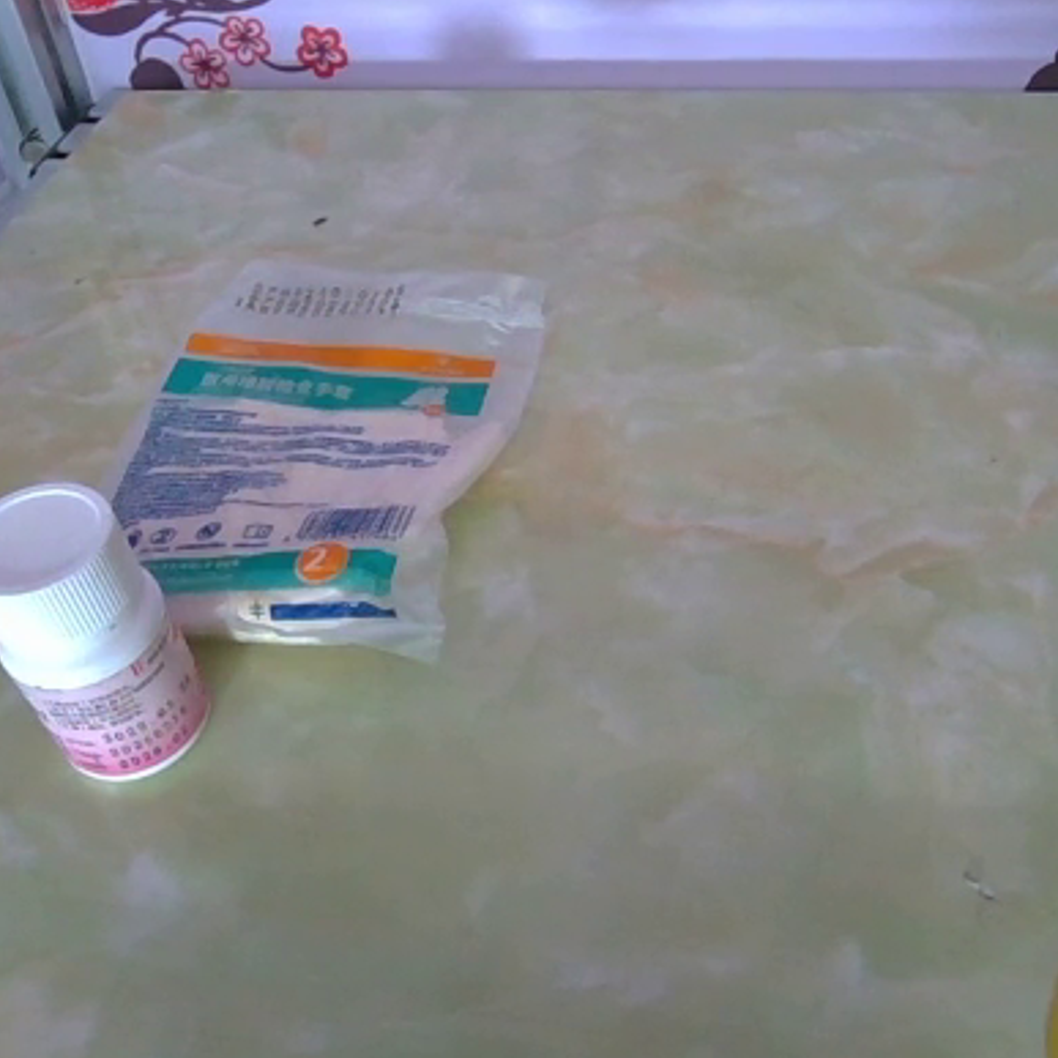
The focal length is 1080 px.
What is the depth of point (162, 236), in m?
0.33
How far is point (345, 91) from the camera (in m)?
0.39
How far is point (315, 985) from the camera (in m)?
0.17
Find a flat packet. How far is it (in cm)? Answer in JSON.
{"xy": [329, 446], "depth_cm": 24.4}
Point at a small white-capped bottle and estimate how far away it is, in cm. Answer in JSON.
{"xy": [80, 635], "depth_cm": 16.9}
